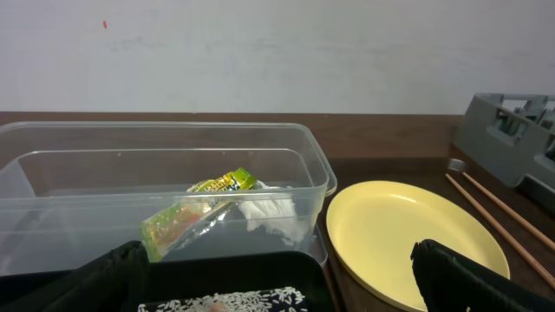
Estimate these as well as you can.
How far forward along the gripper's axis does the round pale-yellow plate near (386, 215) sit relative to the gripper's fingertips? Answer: 21.5 centimeters
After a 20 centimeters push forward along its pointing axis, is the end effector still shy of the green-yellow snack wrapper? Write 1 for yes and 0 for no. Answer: 0
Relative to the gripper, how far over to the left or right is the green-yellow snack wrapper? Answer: 9.7 centimeters to the left
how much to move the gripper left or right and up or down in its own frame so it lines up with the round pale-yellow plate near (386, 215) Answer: 13.4 centimeters to the right / 15.0 centimeters down
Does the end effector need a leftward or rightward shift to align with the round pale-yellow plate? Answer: right
